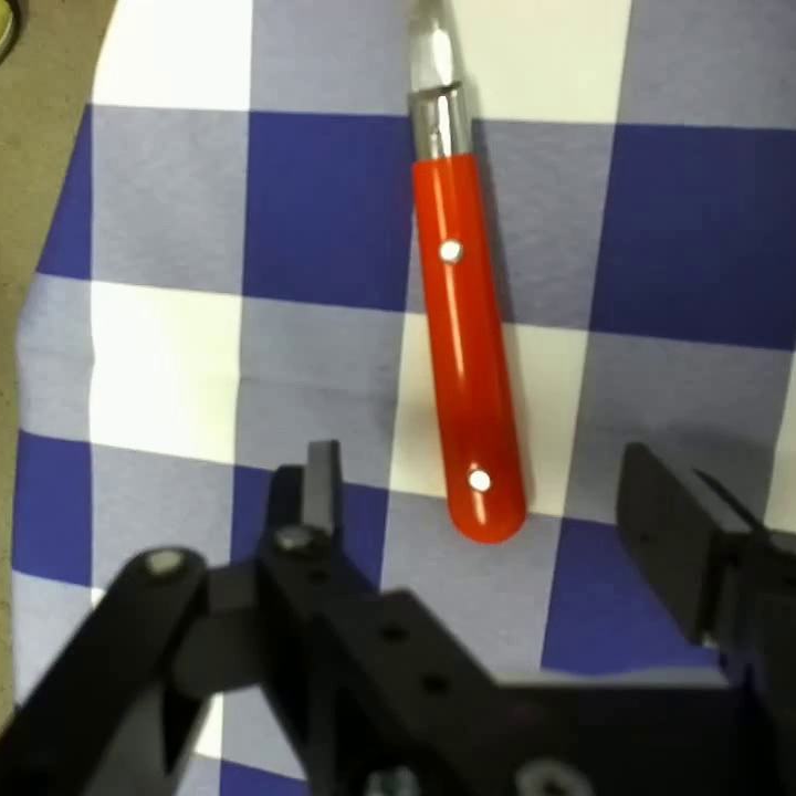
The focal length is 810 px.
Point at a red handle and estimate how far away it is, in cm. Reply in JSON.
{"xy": [475, 423], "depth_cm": 17.9}
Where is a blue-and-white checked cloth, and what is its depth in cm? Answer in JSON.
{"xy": [760, 156], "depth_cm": 16.1}
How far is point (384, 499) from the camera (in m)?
0.200
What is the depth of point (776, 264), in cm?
16.5
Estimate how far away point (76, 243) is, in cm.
21.0
